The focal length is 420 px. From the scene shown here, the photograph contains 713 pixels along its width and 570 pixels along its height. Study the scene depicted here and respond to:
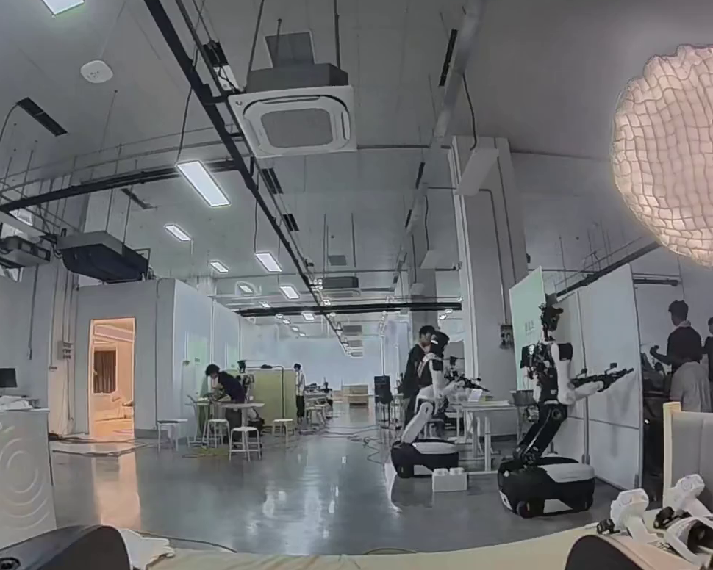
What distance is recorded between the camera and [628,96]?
130.7 centimetres

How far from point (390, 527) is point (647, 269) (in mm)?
8006

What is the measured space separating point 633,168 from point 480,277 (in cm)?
504.6

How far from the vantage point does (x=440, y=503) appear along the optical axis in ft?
9.821

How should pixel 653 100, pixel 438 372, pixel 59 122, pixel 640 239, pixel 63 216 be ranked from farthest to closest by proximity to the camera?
pixel 640 239
pixel 63 216
pixel 59 122
pixel 438 372
pixel 653 100

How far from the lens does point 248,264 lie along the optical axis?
827.5cm

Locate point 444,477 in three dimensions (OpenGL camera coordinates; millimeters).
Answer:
(798, -1707, -3390)

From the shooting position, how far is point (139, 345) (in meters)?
6.729

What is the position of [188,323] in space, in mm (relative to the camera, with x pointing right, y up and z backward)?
(-3017, -639, -7076)

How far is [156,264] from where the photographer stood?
25.175 feet

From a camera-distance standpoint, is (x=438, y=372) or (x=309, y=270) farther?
(x=309, y=270)

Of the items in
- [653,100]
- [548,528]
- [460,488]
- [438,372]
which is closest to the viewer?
[653,100]

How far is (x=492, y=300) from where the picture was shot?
6267mm

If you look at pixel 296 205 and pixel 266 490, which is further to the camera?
pixel 296 205

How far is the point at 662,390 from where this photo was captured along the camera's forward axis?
122.92 inches

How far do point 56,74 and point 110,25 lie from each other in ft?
4.153

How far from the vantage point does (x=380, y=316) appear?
308.89 inches

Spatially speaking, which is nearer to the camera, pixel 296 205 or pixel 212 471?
pixel 212 471

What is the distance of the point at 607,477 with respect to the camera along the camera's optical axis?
2.809 meters

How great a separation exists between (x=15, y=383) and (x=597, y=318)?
27.279 feet

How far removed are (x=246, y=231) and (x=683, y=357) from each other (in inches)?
288.52

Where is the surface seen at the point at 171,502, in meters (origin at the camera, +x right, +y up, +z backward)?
(-1.658, -1.886, -3.107)

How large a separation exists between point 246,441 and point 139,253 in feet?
14.213
